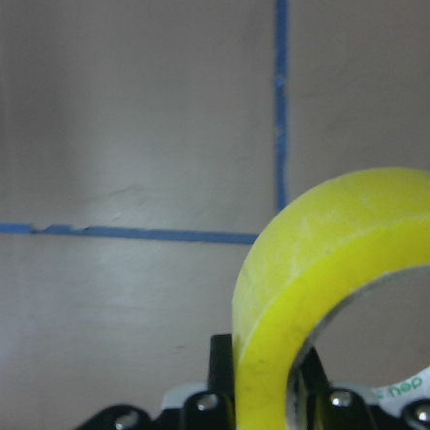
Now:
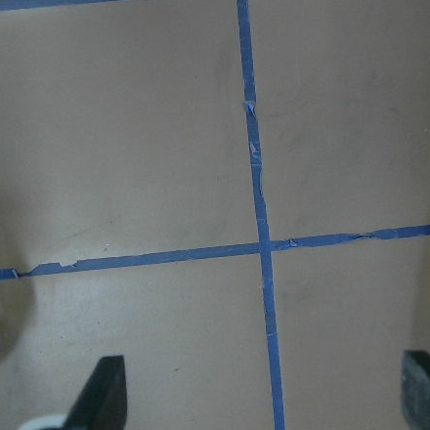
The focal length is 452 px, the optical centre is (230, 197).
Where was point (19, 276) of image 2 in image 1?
[31, 232]
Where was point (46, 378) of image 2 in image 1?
[55, 331]
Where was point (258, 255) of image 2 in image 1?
hidden
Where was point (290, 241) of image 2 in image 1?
hidden
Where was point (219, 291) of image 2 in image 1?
[227, 279]
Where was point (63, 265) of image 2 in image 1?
[74, 228]
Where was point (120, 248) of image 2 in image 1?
[130, 220]
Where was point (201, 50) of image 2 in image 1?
[232, 7]
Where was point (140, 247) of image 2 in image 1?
[149, 222]
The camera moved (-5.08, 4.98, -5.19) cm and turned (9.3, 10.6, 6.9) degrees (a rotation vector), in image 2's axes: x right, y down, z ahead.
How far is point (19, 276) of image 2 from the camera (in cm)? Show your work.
Match in image 1: (31, 232)
Lens distortion: small
With the camera's turn undone = (31, 232) rotated by (-9.3, -10.6, -6.9) degrees = (-76, 349)
Parallax in x = -76 - 19 = -95 px
Pixels from centre = -76 - 230 = -306 px
Depth = (focal length × move right - pixels from centre × move ahead) / parallax = (452 × (-5.08) - (-306) × (-5.19)) / (-95) = (-2296.16 - 1588.14) / (-95) = -3884.3 / (-95) = 40.9 cm
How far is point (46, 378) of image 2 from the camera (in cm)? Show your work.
Match in image 1: (55, 331)
Lens distortion: small
With the camera's turn undone = (55, 331) rotated by (-9.3, -10.6, -6.9) degrees = (-41, 464)
Parallax in x = -41 - 46 = -87 px
Pixels from centre = -41 - 230 = -271 px
Depth = (focal length × move right - pixels from centre × move ahead) / parallax = (452 × (-5.08) - (-271) × (-5.19)) / (-87) = (-2296.16 - 1406.49) / (-87) = -3702.65 / (-87) = 42.6 cm
